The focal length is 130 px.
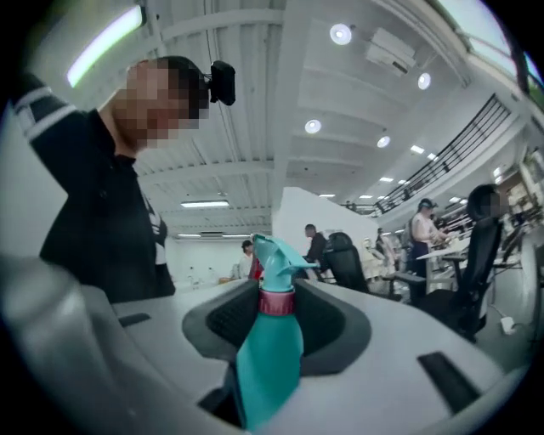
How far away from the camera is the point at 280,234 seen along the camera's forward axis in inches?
121.59

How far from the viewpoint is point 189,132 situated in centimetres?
138.6
